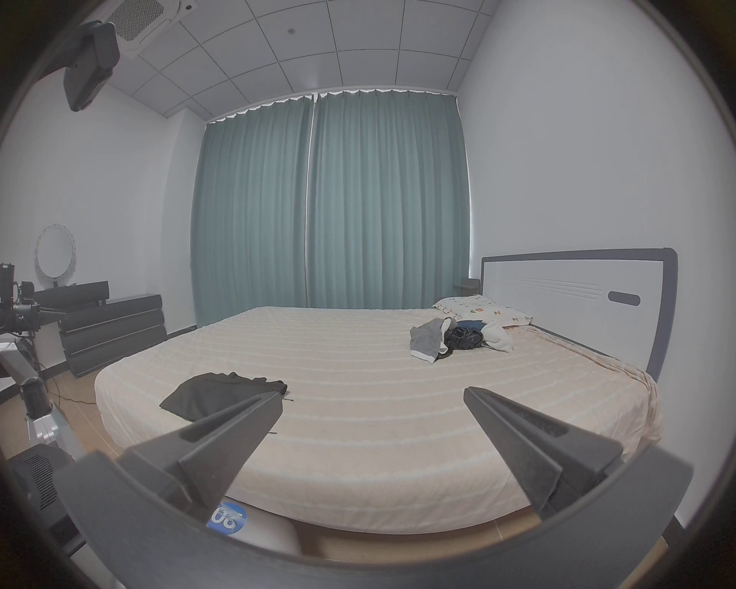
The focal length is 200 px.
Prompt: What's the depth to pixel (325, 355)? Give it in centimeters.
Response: 75.6

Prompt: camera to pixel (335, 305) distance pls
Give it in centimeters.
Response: 204.0

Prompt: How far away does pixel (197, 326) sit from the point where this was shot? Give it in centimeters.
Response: 212.1

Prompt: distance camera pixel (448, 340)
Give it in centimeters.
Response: 79.2

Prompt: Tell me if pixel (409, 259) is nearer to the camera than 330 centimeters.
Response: yes

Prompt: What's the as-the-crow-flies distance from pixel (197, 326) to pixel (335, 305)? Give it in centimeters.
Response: 194.7

